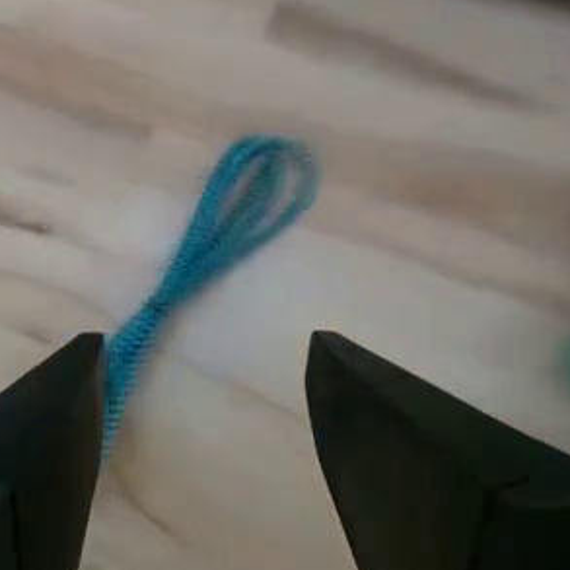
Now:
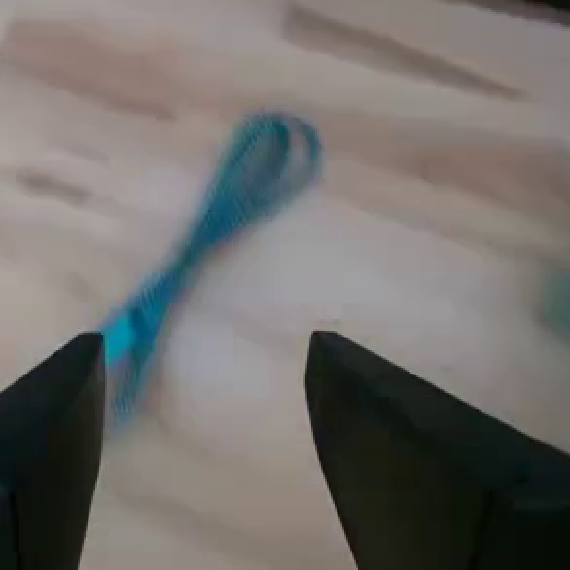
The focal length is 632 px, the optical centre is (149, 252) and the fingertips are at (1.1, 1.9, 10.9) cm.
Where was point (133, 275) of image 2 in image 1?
[102, 320]
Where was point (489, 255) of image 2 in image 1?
[498, 300]
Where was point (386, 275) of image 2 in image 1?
[383, 320]
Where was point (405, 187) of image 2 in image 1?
[407, 219]
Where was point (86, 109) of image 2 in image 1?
[51, 127]
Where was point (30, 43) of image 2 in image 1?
out of view
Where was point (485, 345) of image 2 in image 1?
[488, 397]
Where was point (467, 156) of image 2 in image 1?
[478, 182]
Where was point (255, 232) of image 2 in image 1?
[240, 270]
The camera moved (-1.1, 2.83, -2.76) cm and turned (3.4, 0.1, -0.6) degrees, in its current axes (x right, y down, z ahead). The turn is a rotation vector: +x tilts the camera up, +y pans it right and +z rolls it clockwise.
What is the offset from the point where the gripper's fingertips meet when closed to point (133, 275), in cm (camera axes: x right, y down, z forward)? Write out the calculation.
Same point in image 1: (102, 320)
Lens distortion: small
With the camera's turn undone = (102, 320) rotated by (-3.4, -0.1, 0.6) degrees = (100, 358)
Parallax in y = 358 − 275 = 83 px
Pixels from centre = 358 − 252 = 106 px
Depth = (focal length × move down − pixels from centre × move ahead) / parallax = (632 × 2.83 − 106 × (-2.76)) / 83 = (1788.56 − (-292.56)) / 83 = 2081.12 / 83 = 25.1 cm
Right of the camera = (x − centre x) × depth / focal length = (133 − 149) × 25.1 / 632 = -0.6 cm
Down from the camera = (y − centre y) × depth / focal length = (275 − 252) × 25.1 / 632 = 0.9 cm
From the fingertips = (right, down, depth) − fingertips = (-0.6, 0.9, 25.1) − (1.1, 1.9, 10.9) = (-1.7, -1.0, 14.2) cm
Between the fingers? no
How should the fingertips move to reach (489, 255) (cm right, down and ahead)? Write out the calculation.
Same point in image 1: (498, 300)
Lens distortion: small
With the camera's turn undone = (498, 300) rotated by (-3.4, -0.1, 0.6) degrees = (498, 342)
Parallax in y = 342 − 255 = 87 px
Pixels from centre = 342 − 252 = 90 px
Depth = (focal length × move down − pixels from centre × move ahead) / parallax = (632 × 2.83 − 90 × (-2.76)) / 87 = (1788.56 − (-248.4)) / 87 = 2036.96 / 87 = 23.4 cm
Right of the camera = (x − centre x) × depth / focal length = (489 − 149) × 23.4 / 632 = 12.6 cm
Down from the camera = (y − centre y) × depth / focal length = (255 − 252) × 23.4 / 632 = 0.1 cm
From the fingertips = (right, down, depth) − fingertips = (12.6, 0.1, 23.4) − (1.1, 1.9, 10.9) = (11.5, -1.8, 12.5) cm
Between the fingers? no
